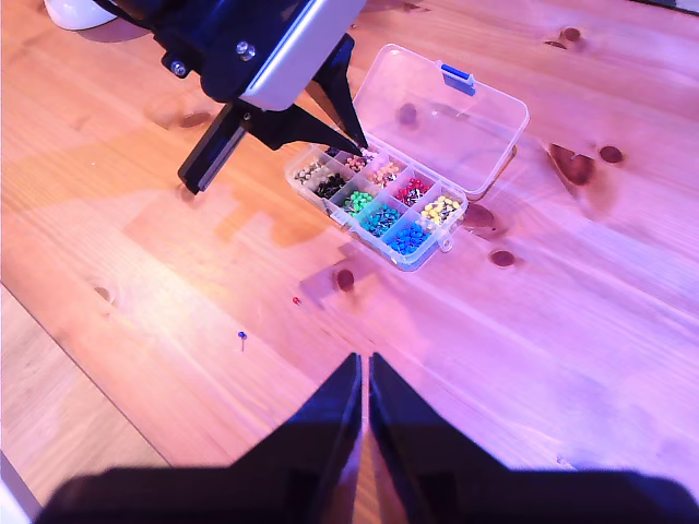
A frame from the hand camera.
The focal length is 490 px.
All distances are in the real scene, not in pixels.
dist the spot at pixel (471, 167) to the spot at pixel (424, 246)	8 centimetres
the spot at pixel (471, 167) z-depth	35 centimetres
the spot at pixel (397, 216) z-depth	33 centimetres
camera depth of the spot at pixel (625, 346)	27 centimetres
